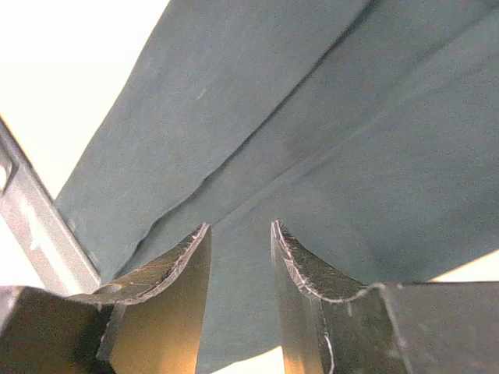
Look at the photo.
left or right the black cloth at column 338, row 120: Right
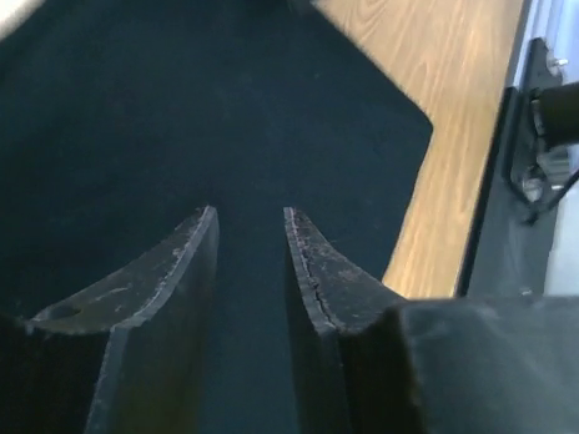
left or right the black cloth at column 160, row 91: Left
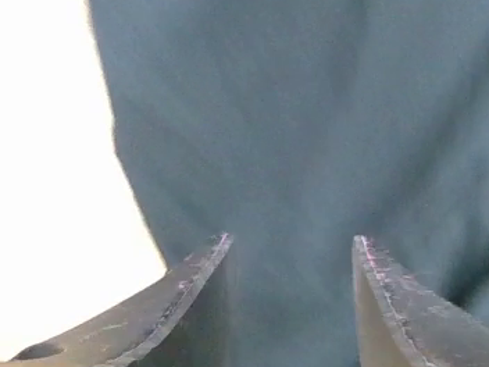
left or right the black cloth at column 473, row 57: Right
